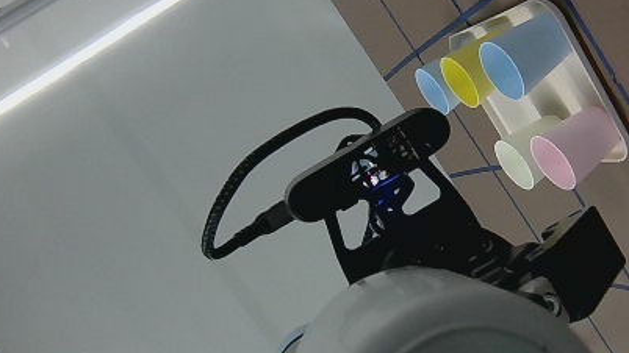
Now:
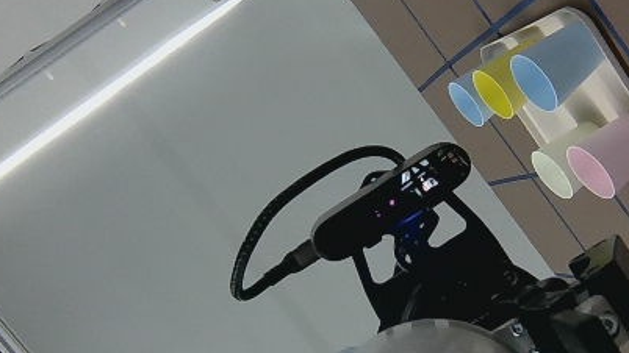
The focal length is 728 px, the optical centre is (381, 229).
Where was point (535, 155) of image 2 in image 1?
[499, 145]
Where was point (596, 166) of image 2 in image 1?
[559, 156]
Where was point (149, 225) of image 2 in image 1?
[101, 205]
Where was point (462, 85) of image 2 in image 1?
[429, 71]
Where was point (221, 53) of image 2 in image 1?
[183, 34]
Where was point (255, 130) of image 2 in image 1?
[215, 113]
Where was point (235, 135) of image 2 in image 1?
[194, 117]
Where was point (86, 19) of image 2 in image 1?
out of view
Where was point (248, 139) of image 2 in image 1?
[207, 122]
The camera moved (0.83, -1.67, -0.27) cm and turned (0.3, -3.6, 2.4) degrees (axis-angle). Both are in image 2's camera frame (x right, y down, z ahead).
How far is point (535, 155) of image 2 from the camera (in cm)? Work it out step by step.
Match in image 1: (499, 145)
Lens distortion: small
Corrected for the turn = (499, 145) rotated by (-0.3, 3.6, -2.4) degrees = (543, 142)
Parallax in y = 142 − 155 = -13 px
Pixels from centre = 142 − 229 = -87 px
Depth = (focal length × move down − pixels from centre × move ahead) / parallax = (728 × (-1.67) − (-87) × (-0.27)) / (-13) = (-1215.76 − 23.49) / (-13) = -1239.25 / (-13) = 95.3 cm
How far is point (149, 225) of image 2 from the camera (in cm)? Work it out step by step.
Match in image 1: (101, 205)
Lens distortion: small
Corrected for the turn = (101, 205) rotated by (-0.3, 3.6, -2.4) degrees = (152, 220)
Parallax in y = 220 − 225 = -5 px, too small to triangulate
Depth ≈ 246.1 cm
